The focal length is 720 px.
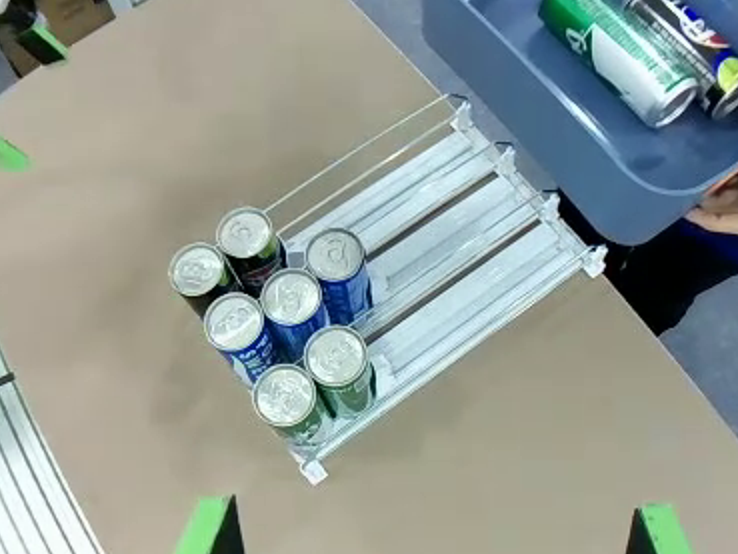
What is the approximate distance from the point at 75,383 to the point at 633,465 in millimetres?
591

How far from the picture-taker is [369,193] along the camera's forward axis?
2.606ft

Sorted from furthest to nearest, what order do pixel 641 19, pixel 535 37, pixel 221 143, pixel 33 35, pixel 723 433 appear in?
pixel 221 143 > pixel 723 433 > pixel 535 37 > pixel 641 19 > pixel 33 35

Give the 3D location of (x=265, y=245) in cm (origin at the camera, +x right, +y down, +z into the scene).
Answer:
(-9.4, -2.9, 64.3)

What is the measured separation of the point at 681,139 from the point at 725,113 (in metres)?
0.043

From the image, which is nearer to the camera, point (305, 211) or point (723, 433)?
point (723, 433)

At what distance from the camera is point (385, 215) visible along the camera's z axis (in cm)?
78.2

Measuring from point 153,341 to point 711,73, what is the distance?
0.599 metres

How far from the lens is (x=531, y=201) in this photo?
0.775 meters

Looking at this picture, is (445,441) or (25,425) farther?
(25,425)

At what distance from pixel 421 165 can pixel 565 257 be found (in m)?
0.192

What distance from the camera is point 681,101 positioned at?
0.511 m

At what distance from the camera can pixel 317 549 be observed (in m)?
0.654

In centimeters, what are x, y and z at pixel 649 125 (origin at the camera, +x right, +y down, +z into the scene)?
(22.0, -12.3, 53.4)

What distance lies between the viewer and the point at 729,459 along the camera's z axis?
654mm

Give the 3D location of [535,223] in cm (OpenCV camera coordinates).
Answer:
(18.0, -6.0, 76.8)

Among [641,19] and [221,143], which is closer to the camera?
[641,19]

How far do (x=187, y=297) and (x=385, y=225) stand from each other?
0.798ft

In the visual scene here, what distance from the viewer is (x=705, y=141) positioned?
0.528 meters

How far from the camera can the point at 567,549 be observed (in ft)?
2.081

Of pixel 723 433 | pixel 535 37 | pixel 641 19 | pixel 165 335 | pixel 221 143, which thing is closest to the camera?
pixel 641 19

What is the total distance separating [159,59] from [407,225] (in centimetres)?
41.8

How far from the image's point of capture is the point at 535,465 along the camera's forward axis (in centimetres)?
67.0
